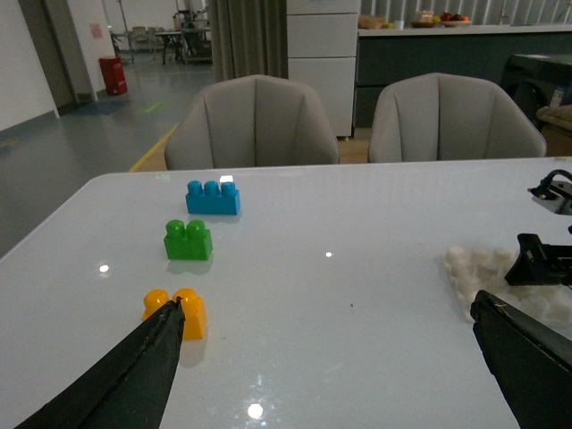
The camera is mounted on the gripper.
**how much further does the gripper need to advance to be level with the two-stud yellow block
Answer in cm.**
Around 21.8 centimetres

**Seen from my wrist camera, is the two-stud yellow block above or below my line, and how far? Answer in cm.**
20.8 centimetres down

